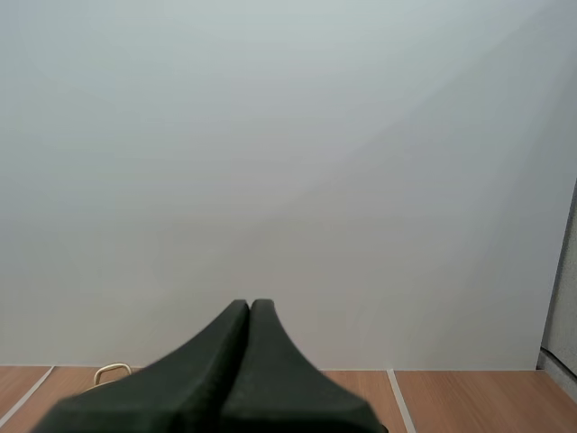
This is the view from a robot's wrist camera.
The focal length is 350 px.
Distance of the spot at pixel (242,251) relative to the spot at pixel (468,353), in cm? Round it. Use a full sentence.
The distance from the spot at pixel (468,353) to the spot at pixel (242,251) is 43 cm.
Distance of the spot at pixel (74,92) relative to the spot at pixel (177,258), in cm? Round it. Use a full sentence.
The distance from the spot at pixel (177,258) to the spot at pixel (74,92) is 28 cm.
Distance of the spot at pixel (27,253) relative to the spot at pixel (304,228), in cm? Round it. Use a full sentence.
The distance from the spot at pixel (304,228) to the spot at pixel (27,253) is 46 cm.
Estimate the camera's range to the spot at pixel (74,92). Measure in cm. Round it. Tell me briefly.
The spot at pixel (74,92) sits 49 cm from the camera.
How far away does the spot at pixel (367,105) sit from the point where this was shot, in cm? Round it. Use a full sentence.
The camera is separated from the spot at pixel (367,105) by 49 cm.
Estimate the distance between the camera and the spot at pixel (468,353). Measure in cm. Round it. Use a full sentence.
The camera depth at the spot at pixel (468,353) is 61 cm.
